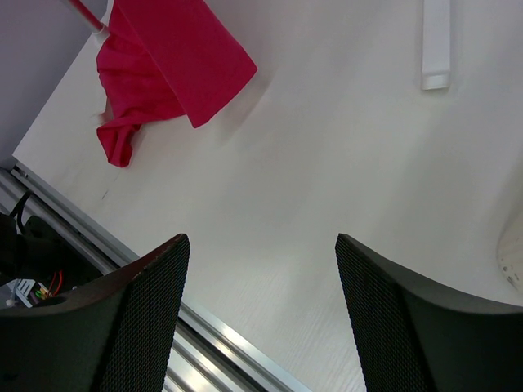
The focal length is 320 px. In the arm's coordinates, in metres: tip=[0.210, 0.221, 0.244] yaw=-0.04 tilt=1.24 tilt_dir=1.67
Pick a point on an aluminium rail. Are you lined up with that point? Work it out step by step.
Aluminium rail: pixel (212, 343)
Going straight down, the gripper lands at: (338, 282)
Error right in the image: about -0.154 m
Error up in the image: about -0.066 m
Image right, in the arm's axes = (cos(yaw), sin(yaw)) = (cos(-0.04), sin(-0.04)) = (0.999, -0.040)
Image up, in the arm's axes = (-sin(yaw), cos(yaw)) = (0.040, 0.999)
Move = error right * image right + error up * image up = -0.154 * (0.999, -0.040) + (-0.066) * (0.040, 0.999) = (-0.156, -0.060) m
New position = tip + move = (0.210, 0.221) + (-0.156, -0.060) = (0.054, 0.161) m
Length of the move = sqrt((-0.156)^2 + (-0.060)^2) = 0.167 m
Lined up (within 0.02 m)? 0.167 >= 0.02, so no
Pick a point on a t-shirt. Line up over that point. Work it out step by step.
T-shirt: pixel (163, 65)
Going straight down, the gripper lands at: (338, 282)
Error right in the image: about -0.155 m
Error up in the image: about 0.233 m
Image right, in the arm's axes = (cos(yaw), sin(yaw)) = (cos(-0.04), sin(-0.04)) = (0.999, -0.040)
Image up, in the arm's axes = (-sin(yaw), cos(yaw)) = (0.040, 0.999)
Move = error right * image right + error up * image up = -0.155 * (0.999, -0.040) + 0.233 * (0.040, 0.999) = (-0.146, 0.239) m
New position = tip + move = (0.210, 0.221) + (-0.146, 0.239) = (0.064, 0.460) m
Length of the move = sqrt((-0.146)^2 + 0.239^2) = 0.280 m
Lined up to begin with (within 0.02 m)? 0.280 >= 0.02, so no
